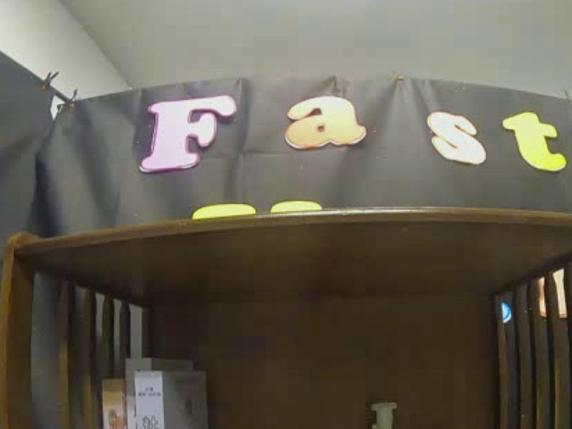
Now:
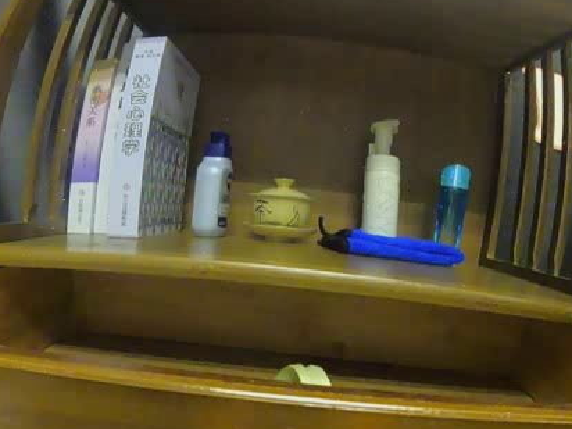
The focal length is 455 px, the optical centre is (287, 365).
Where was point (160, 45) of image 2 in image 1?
[157, 380]
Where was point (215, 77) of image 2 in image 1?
[218, 359]
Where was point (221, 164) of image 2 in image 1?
out of view
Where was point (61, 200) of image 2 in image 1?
out of view
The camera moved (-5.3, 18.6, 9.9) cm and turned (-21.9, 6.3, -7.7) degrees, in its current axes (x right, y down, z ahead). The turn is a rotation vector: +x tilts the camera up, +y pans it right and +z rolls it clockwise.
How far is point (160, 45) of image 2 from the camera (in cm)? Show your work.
Match in image 1: (157, 380)
Lens distortion: too large to triangulate
Depth by eye ≈ 32.5 cm
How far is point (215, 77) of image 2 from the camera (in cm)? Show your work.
Match in image 1: (218, 359)
Lens distortion: too large to triangulate
Depth by eye ≈ 51.6 cm
